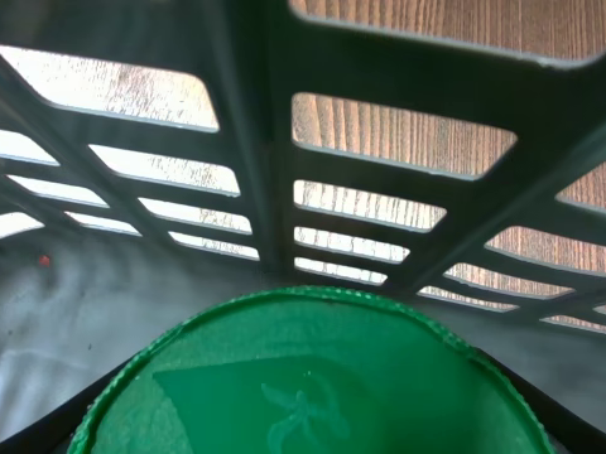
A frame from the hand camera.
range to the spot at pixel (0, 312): 0.137 m
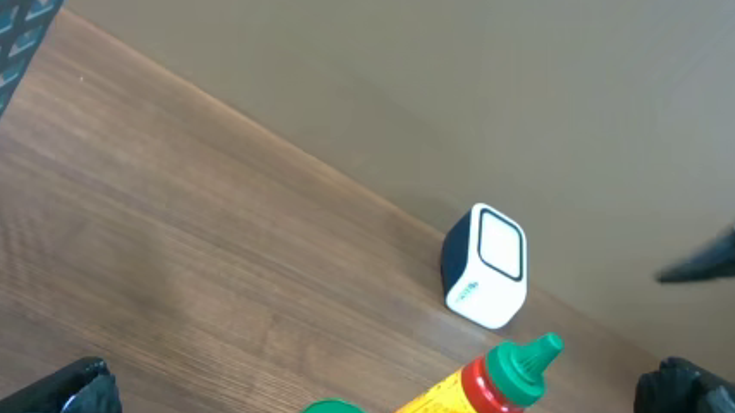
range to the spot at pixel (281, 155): 0.672 m
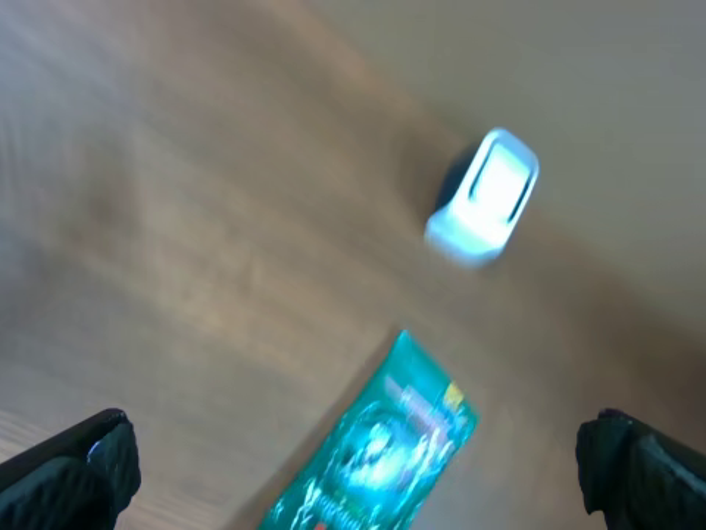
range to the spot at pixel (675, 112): 0.489 m
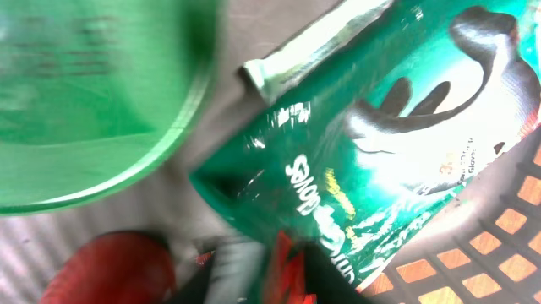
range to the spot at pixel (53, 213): 0.133 m
